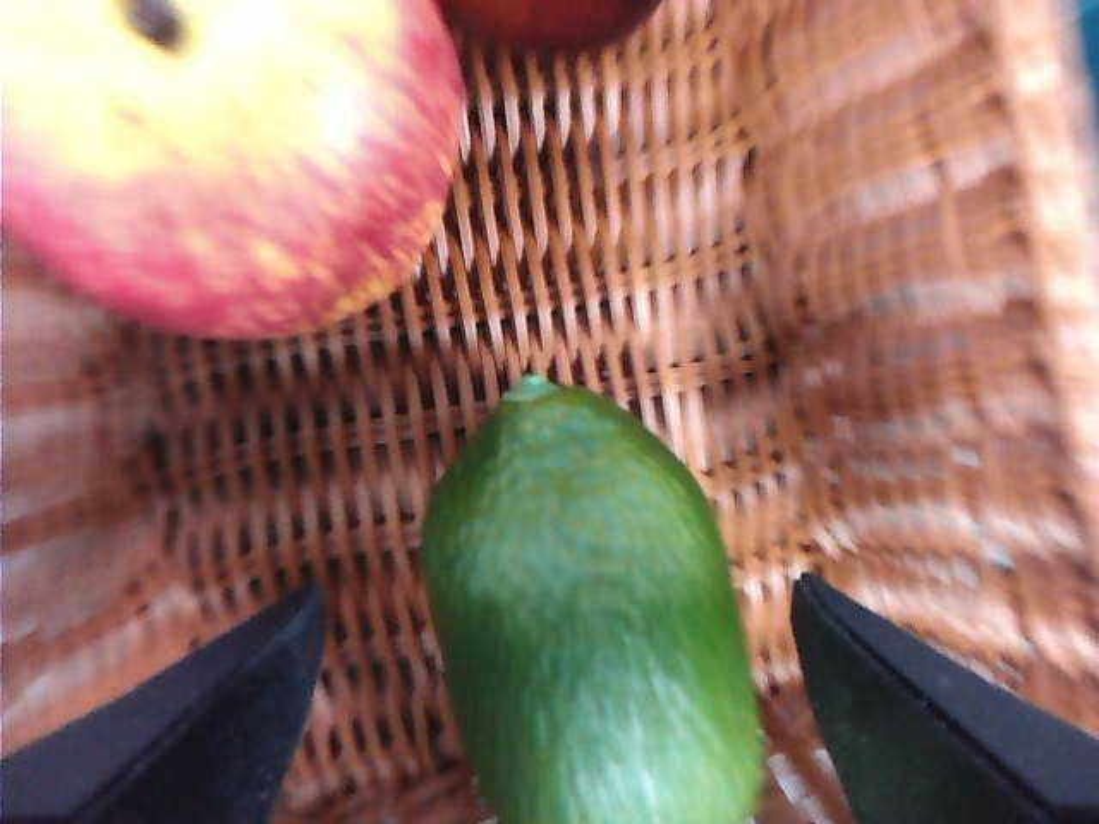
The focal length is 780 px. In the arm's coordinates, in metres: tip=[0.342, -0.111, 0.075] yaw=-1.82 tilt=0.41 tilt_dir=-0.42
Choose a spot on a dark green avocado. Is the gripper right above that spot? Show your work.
Dark green avocado: pixel (593, 618)
Where the gripper would land: (568, 600)
Gap right in the picture: about 0.003 m
Gap up in the picture: about 0.000 m
Picture right, in the arm's axes = (cos(yaw), sin(yaw)) = (cos(-1.82), sin(-1.82)) = (-0.247, -0.969)
Picture up, in the arm's axes = (-sin(yaw), cos(yaw)) = (0.969, -0.247)
Move = gap right * picture right + gap up * picture up = 0.003 * (-0.247, -0.969) + 0.000 * (0.969, -0.247) = (-0.001, -0.003) m
New position = tip + move = (0.342, -0.111) + (-0.001, -0.003) = (0.341, -0.114) m
Distance to move = sqrt((-0.001)^2 + (-0.003)^2) = 0.003 m
Lined up (within 0.02 m)? 0.003 < 0.02, so yes
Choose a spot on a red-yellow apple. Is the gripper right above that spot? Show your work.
Red-yellow apple: pixel (224, 155)
Where the gripper would land: (568, 600)
Gap right in the picture: about -0.044 m
Gap up in the picture: about 0.061 m
Picture right, in the arm's axes = (cos(yaw), sin(yaw)) = (cos(-1.82), sin(-1.82)) = (-0.247, -0.969)
Picture up, in the arm's axes = (-sin(yaw), cos(yaw)) = (0.969, -0.247)
Move = gap right * picture right + gap up * picture up = -0.044 * (-0.247, -0.969) + 0.061 * (0.969, -0.247) = (0.070, 0.028) m
New position = tip + move = (0.342, -0.111) + (0.070, 0.028) = (0.412, -0.083) m
Distance to move = sqrt(0.070^2 + 0.028^2) = 0.075 m
Lined up (within 0.02 m)? 0.075 >= 0.02, so no
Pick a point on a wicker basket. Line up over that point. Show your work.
Wicker basket: pixel (722, 292)
Where the gripper would land: (568, 600)
Gap right in the picture: about 0.037 m
Gap up in the picture: about 0.058 m
Picture right, in the arm's axes = (cos(yaw), sin(yaw)) = (cos(-1.82), sin(-1.82)) = (-0.247, -0.969)
Picture up, in the arm's axes = (-sin(yaw), cos(yaw)) = (0.969, -0.247)
Move = gap right * picture right + gap up * picture up = 0.037 * (-0.247, -0.969) + 0.058 * (0.969, -0.247) = (0.047, -0.050) m
New position = tip + move = (0.342, -0.111) + (0.047, -0.050) = (0.389, -0.161) m
Distance to move = sqrt(0.047^2 + (-0.050)^2) = 0.069 m
Lined up already (within 0.02 m)? 0.069 >= 0.02, so no
